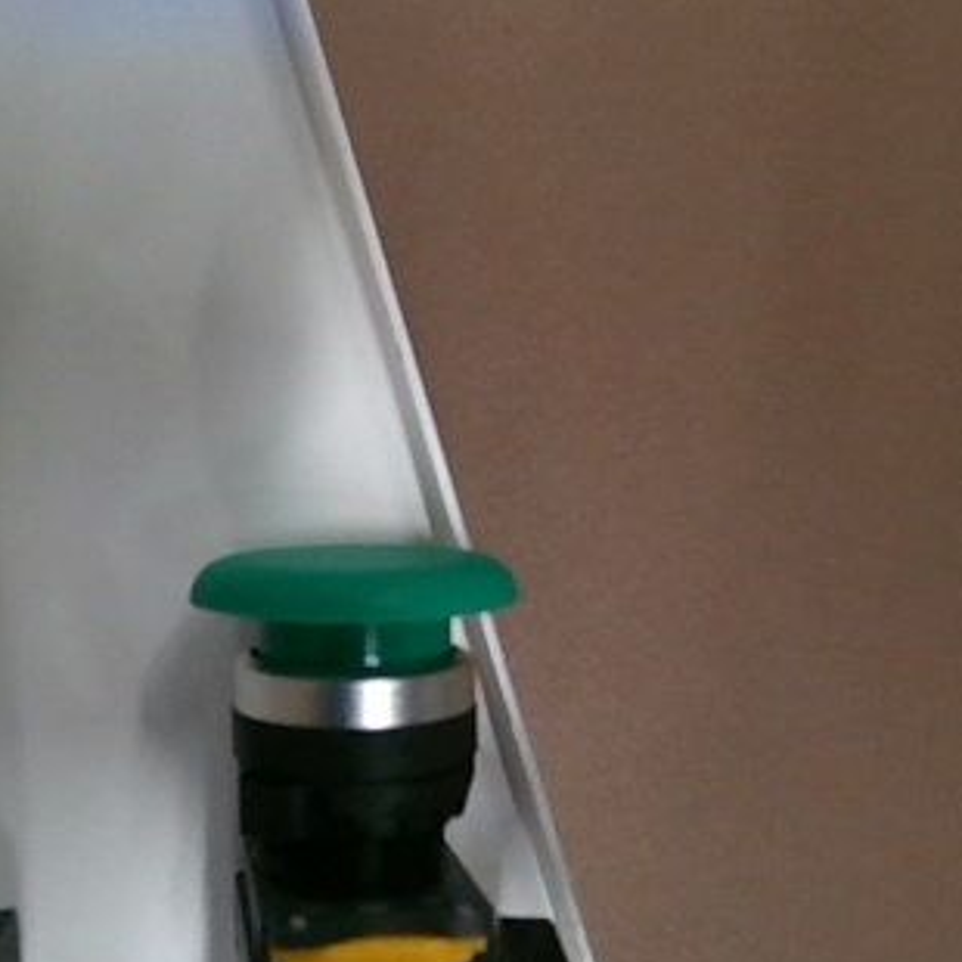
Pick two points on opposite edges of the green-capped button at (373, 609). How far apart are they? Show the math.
Actual size ~ 3.5 cm
Opposite edges: (209, 609), (494, 609)
Apparent size = 494 - 209 = 285 px
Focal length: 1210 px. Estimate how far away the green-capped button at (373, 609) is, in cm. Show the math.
Distance = focal length * actual size / apparent size = 1210 * 3.5 / 285 = 14.9 cm
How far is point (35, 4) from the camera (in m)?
0.19
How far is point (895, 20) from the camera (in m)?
0.21
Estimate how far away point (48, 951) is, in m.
0.20
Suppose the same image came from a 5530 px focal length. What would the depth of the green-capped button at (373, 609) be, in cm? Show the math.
Distance = focal length * actual size / apparent size = 5530 * 3.5 / 285 = 67.9 cm
